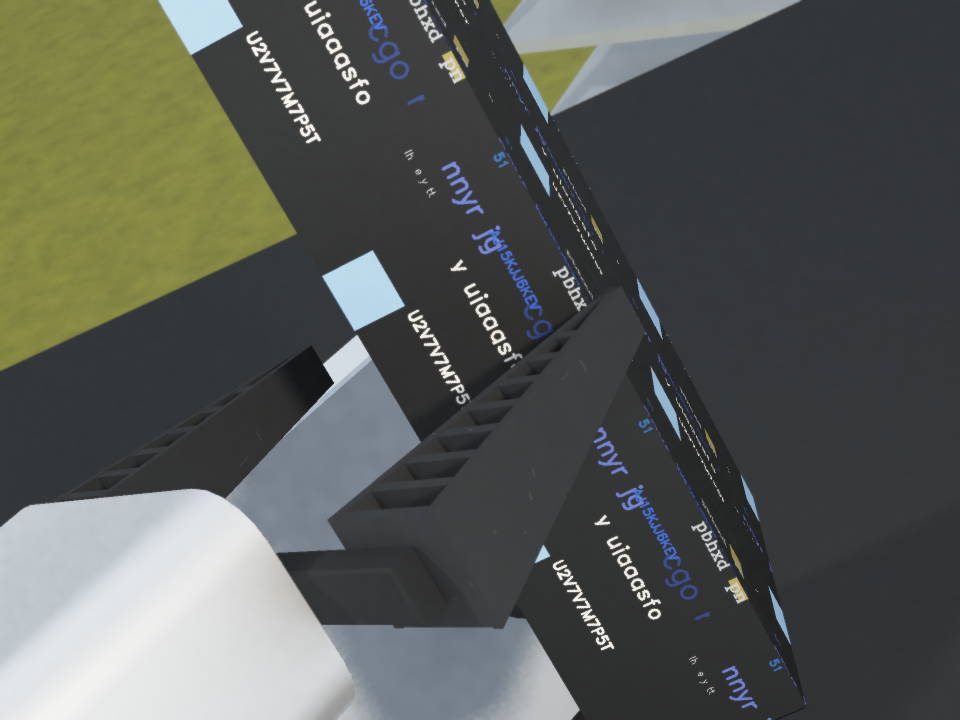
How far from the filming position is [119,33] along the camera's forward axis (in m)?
4.22

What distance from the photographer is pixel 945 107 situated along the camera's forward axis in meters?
0.88

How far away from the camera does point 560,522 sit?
0.32m

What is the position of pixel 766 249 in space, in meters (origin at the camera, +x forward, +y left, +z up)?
(0.822, -0.133, 0.051)

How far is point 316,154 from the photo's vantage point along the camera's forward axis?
0.30 m

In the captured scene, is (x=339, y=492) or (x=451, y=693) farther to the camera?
(x=451, y=693)

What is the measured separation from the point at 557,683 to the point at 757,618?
271 millimetres

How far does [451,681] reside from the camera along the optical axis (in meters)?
0.55

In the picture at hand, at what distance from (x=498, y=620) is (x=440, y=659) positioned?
0.986ft

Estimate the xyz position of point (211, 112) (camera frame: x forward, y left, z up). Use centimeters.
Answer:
(362.5, 54.8, 50.5)

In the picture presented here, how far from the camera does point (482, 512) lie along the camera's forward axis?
258 mm

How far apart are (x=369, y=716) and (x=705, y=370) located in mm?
280

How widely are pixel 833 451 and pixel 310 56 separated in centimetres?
43.3

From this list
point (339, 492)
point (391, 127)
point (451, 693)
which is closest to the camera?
point (391, 127)

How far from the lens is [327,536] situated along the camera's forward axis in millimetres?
505

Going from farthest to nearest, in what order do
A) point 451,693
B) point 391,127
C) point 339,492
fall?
point 451,693 > point 339,492 > point 391,127

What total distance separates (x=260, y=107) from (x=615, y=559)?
0.342 feet

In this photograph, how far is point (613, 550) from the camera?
1.070ft

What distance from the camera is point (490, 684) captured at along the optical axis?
568 millimetres

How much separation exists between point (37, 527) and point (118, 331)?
67.1 cm

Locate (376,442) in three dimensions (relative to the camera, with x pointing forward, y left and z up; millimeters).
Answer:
(513, 30, -24)

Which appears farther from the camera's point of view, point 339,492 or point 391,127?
point 339,492

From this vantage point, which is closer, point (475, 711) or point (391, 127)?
point (391, 127)
